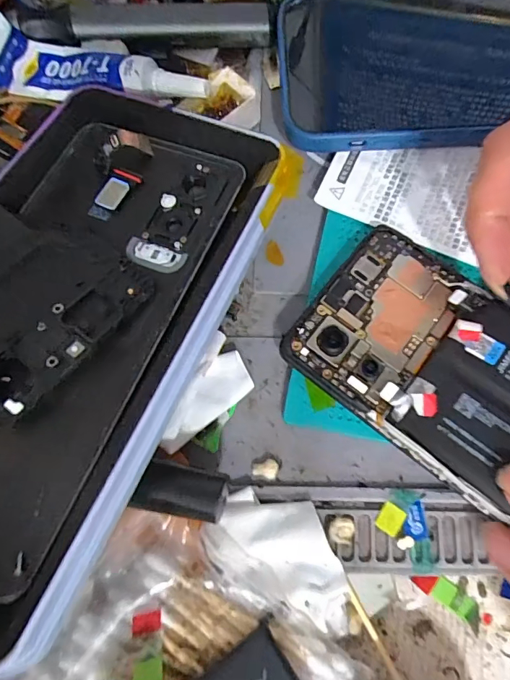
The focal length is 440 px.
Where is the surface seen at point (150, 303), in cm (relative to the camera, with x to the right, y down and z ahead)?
(-3.5, -1.3, 15.5)

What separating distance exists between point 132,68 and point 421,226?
5.50 inches

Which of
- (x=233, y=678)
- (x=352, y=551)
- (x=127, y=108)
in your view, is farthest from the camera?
(x=127, y=108)

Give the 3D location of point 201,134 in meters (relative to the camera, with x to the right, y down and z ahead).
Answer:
(-0.021, -0.083, 0.181)

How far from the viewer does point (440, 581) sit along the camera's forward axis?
0.527ft

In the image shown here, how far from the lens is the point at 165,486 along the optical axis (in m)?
0.152

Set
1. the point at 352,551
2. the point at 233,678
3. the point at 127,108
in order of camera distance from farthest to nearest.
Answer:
the point at 127,108 → the point at 352,551 → the point at 233,678

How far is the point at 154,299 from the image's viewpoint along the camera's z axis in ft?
0.511

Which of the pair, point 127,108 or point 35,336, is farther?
point 127,108

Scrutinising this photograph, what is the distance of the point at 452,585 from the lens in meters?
0.162

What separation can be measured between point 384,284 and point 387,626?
0.134 m

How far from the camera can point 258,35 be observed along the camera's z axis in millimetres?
219

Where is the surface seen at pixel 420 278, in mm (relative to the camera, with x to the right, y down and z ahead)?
(70, -26, 178)

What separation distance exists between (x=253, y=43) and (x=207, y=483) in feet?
0.691

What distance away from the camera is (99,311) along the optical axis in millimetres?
151

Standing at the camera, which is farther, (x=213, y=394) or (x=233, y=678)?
(x=213, y=394)

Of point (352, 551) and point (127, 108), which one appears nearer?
point (352, 551)

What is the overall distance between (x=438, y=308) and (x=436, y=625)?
12.3 centimetres

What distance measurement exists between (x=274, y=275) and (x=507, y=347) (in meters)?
0.101

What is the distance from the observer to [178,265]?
0.162 meters

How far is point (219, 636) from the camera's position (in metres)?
0.147

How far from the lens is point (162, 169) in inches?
7.12

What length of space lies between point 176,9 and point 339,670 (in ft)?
0.925
